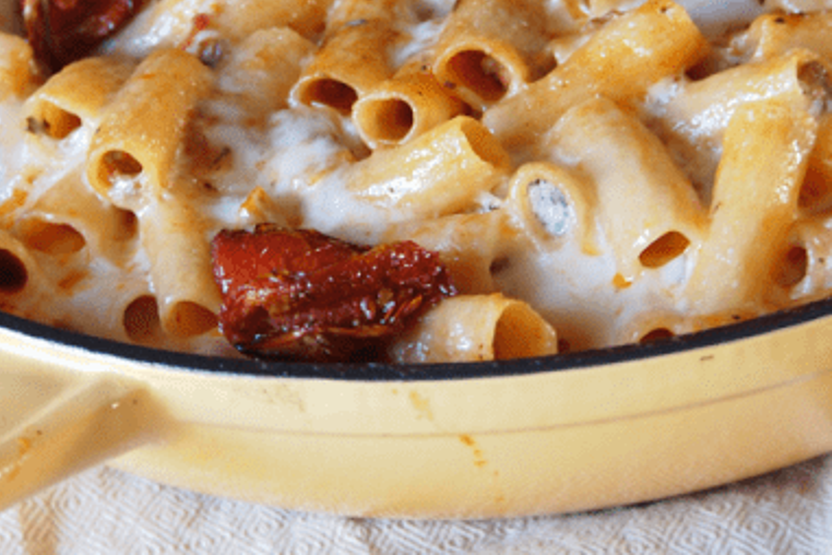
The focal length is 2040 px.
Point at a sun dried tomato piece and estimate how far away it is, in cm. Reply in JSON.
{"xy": [319, 293], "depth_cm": 38.5}
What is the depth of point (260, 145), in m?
0.431
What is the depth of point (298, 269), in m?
0.388
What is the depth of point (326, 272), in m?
0.388
